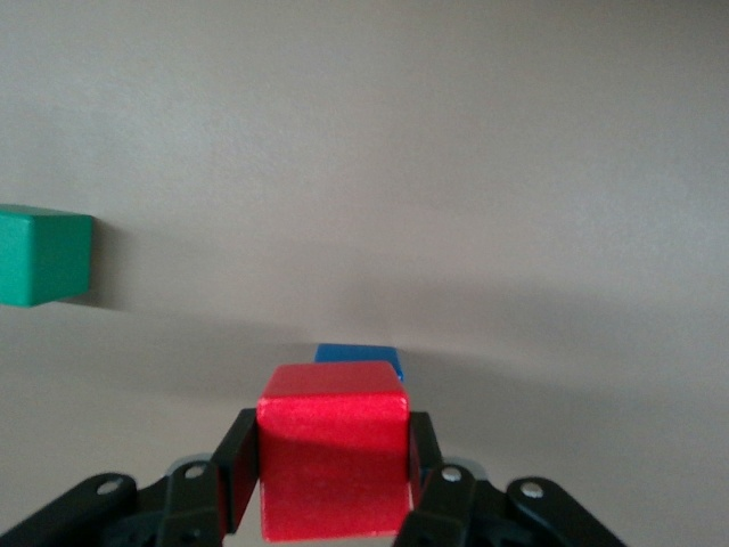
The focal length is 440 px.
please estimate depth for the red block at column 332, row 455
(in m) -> Estimated at 0.146 m.
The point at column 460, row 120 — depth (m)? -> 0.267 m, roughly.
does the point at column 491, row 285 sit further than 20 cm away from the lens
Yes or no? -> Yes.
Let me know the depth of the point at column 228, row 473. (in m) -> Estimated at 0.120 m.
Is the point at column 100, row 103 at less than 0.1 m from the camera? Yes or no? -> No.
